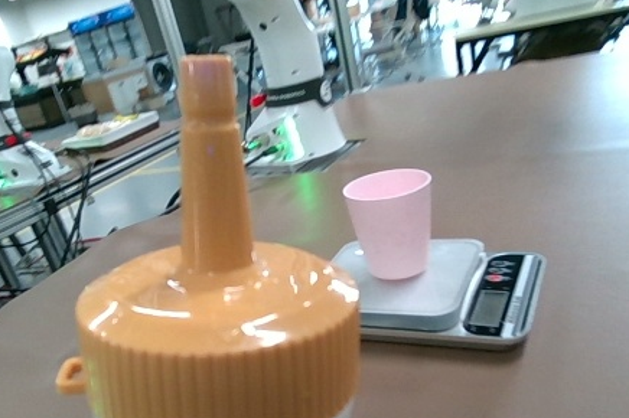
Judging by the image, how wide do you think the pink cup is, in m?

0.067 metres.

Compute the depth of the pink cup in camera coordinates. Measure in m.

0.457 metres.

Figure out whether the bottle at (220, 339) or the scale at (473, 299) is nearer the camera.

The bottle.

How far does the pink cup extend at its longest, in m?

0.103 metres.

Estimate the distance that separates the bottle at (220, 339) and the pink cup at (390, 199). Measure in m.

0.396 metres.

